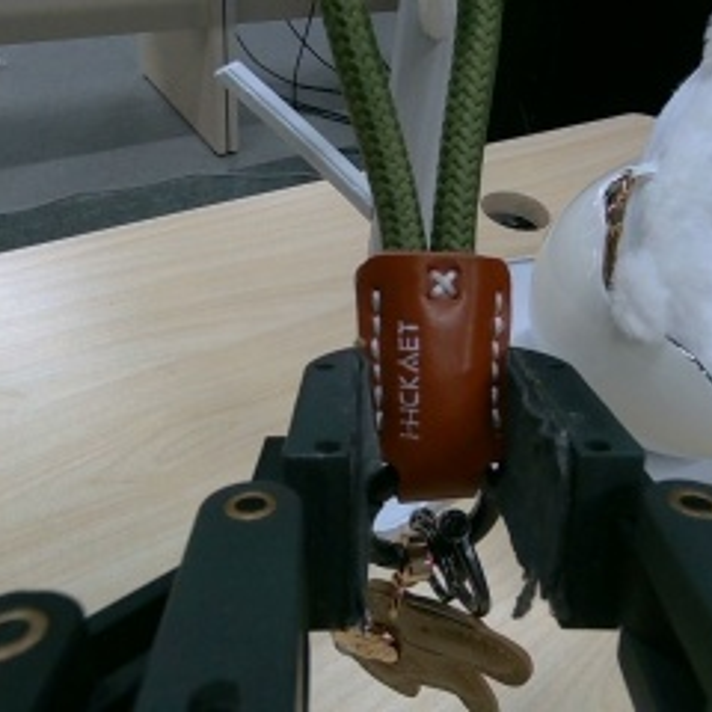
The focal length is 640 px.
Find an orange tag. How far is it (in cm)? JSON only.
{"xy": [431, 295], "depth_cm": 8.8}
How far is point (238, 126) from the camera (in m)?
1.713
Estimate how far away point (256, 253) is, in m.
0.370
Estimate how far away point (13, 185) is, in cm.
140.8
